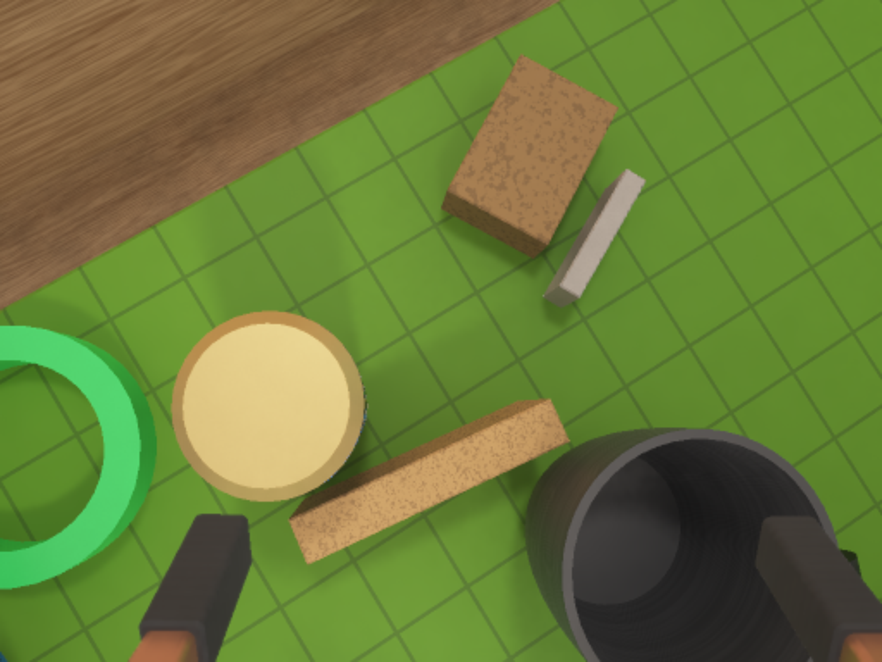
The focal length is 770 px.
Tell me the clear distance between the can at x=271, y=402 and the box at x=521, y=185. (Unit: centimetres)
8.3
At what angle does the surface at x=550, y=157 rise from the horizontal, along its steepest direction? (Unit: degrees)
0
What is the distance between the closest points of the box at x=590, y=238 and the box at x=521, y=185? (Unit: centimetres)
1.3
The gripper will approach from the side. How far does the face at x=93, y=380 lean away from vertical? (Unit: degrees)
90
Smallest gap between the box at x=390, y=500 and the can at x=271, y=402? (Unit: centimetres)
1.0
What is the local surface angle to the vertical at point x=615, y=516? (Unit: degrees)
90
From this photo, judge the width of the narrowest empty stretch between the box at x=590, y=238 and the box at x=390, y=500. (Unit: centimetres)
4.8
